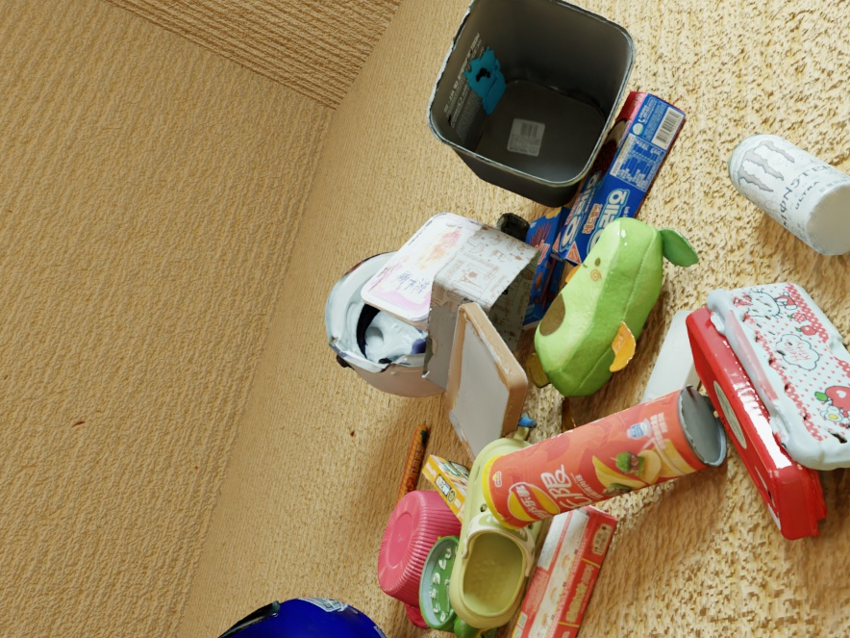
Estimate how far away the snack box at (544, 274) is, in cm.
115.2
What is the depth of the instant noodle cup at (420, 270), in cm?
115.5
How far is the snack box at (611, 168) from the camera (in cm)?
100.6
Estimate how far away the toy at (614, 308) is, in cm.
90.4
